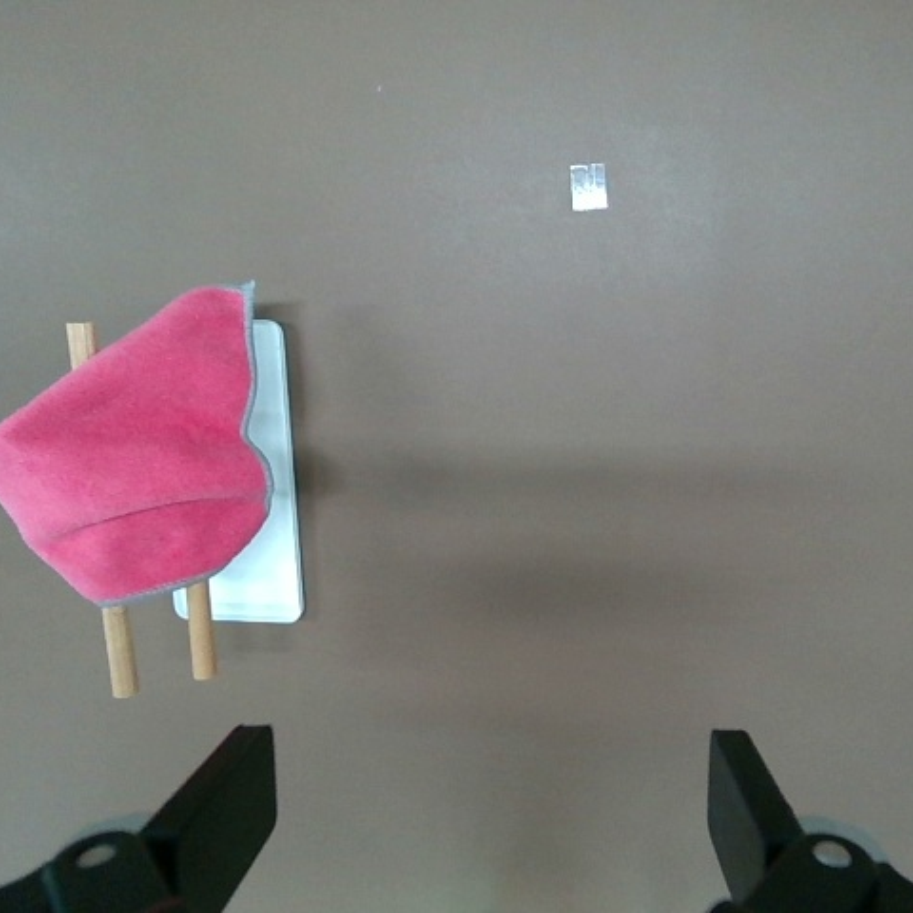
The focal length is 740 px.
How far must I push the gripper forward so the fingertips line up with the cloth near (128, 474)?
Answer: 270 millimeters
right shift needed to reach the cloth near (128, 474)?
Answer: no
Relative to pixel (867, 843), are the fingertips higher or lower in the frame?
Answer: higher
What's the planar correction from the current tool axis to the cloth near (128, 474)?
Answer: 234 millimeters to the left, 33 millimeters up
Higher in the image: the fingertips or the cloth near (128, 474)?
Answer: the cloth near (128, 474)
